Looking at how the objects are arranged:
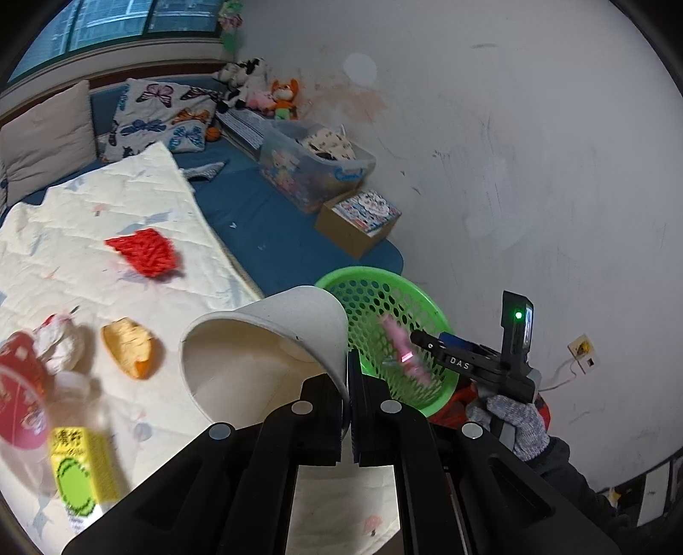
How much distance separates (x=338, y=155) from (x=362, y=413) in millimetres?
966

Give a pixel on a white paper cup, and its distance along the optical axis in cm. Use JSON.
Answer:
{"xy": [256, 342], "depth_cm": 13.4}

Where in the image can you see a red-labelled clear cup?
(21,406)

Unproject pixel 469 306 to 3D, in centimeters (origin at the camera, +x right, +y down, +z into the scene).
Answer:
(50.6, 6.1, 95.2)

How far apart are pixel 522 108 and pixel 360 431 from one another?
96.2 centimetres

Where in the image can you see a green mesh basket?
(363, 273)

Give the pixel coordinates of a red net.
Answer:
(145, 252)

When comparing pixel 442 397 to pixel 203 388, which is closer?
pixel 203 388

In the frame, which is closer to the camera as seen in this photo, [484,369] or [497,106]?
[484,369]

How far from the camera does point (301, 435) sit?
0.228ft

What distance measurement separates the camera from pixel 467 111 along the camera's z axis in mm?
662

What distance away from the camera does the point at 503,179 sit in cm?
69.0

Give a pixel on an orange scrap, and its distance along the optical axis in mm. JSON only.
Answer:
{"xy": [128, 352], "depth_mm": 181}

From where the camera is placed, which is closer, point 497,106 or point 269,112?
point 497,106

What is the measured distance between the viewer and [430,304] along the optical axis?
467mm

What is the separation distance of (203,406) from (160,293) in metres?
0.21

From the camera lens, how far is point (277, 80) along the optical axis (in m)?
1.07

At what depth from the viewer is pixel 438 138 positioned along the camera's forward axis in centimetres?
77.8

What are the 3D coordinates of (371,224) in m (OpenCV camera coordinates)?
(0.110, -0.239, 0.922)

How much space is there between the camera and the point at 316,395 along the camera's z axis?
9.0cm

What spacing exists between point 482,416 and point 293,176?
944mm

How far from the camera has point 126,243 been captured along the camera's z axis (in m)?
0.22

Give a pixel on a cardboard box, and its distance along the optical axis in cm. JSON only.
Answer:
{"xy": [359, 222], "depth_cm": 92.0}
